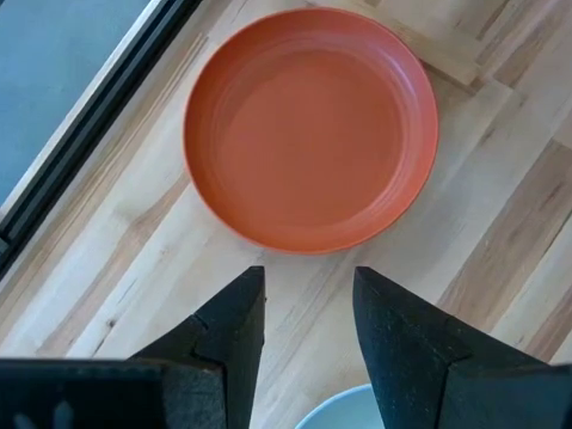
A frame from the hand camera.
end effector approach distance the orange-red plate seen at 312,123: 23.5 centimetres.
